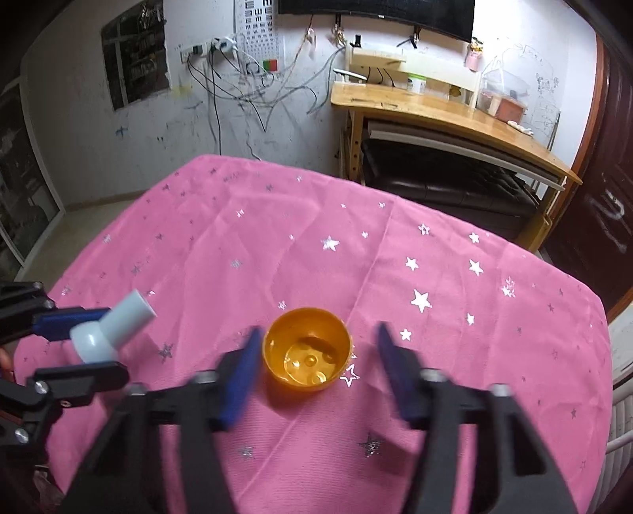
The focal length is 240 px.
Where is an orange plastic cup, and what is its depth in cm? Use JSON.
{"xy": [306, 346], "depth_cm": 11.7}
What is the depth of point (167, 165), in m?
1.390
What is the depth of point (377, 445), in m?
0.093
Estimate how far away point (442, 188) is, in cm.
77.4
